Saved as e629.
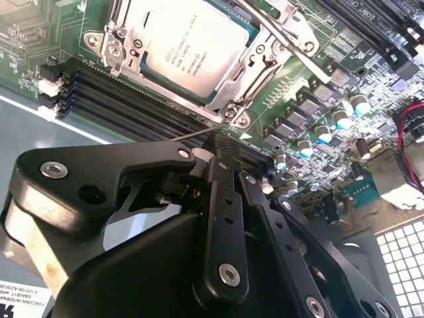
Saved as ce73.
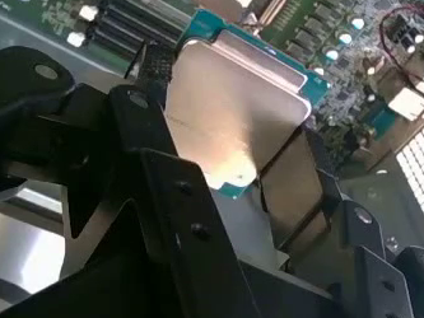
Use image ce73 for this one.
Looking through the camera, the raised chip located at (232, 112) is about fourteen centimetres away.
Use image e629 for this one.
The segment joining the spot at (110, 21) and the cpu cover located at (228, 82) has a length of six centimetres.
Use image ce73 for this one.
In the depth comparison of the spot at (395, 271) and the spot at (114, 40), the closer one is the spot at (395, 271).
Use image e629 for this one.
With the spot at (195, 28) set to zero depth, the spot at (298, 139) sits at five centimetres.
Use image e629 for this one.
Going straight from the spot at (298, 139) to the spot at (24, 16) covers seventeen centimetres.
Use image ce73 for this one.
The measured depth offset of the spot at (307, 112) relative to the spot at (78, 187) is four centimetres.
